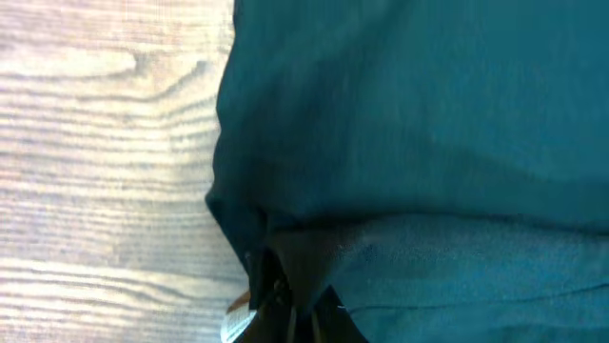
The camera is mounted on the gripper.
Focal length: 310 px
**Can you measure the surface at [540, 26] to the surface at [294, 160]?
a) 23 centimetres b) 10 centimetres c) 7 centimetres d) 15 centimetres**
d)

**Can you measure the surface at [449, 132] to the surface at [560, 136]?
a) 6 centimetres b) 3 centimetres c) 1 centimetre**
a)

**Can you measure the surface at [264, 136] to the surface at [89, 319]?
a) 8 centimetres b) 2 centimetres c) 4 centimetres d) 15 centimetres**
d)

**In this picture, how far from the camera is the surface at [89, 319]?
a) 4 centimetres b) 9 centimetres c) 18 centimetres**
c)

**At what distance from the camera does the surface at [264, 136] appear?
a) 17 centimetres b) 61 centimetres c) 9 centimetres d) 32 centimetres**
a)

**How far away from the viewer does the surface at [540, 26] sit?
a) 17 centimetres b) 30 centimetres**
a)

